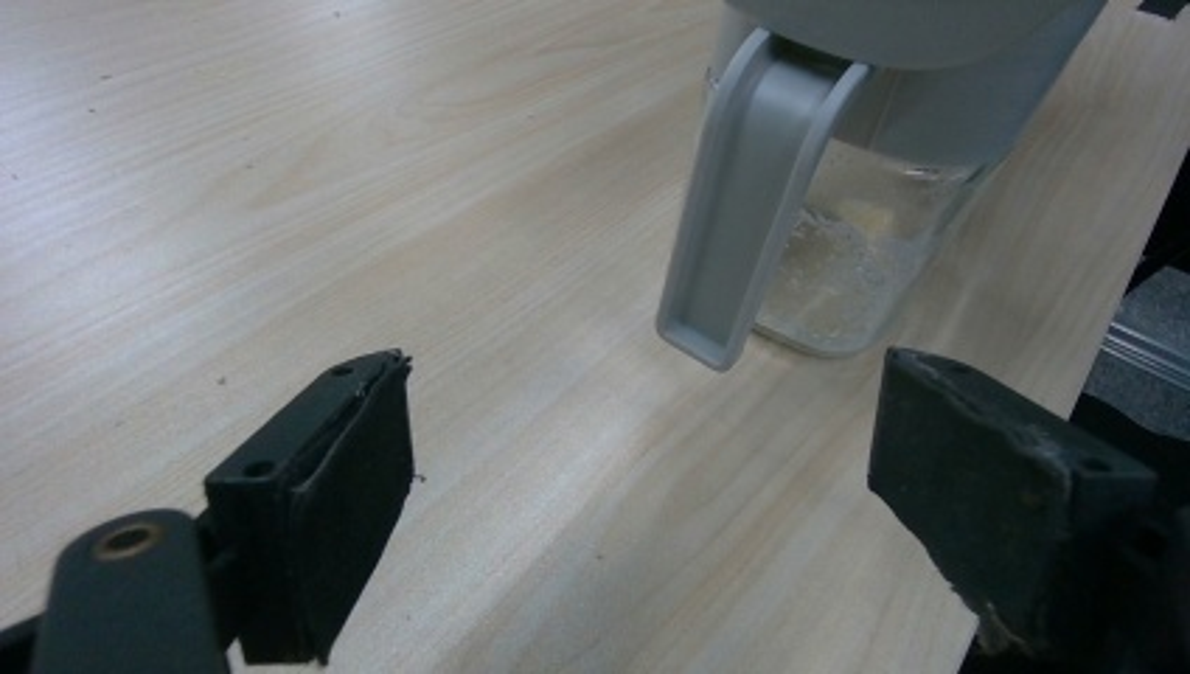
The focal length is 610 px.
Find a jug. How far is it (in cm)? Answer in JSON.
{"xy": [820, 251], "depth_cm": 15.6}
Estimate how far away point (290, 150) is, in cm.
23.0
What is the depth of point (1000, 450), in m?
0.069
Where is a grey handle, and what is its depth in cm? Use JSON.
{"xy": [781, 96], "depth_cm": 11.3}
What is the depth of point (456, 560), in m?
0.135
